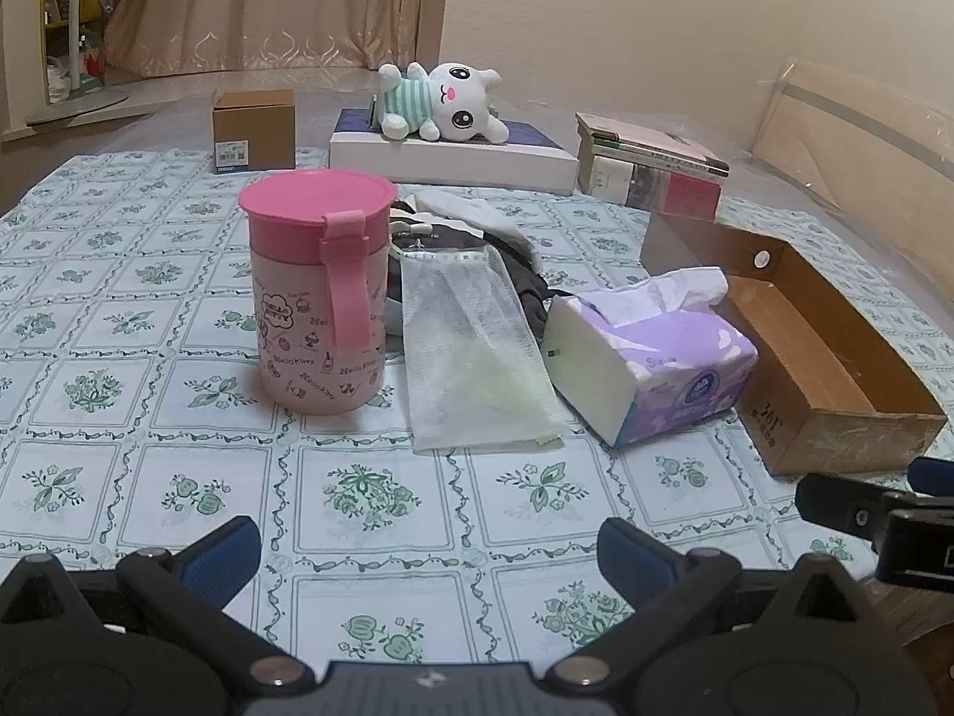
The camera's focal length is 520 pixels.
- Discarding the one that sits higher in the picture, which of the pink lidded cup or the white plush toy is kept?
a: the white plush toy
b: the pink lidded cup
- b: the pink lidded cup
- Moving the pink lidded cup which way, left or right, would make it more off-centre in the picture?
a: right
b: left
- b: left
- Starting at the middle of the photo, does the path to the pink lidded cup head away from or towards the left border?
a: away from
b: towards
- b: towards
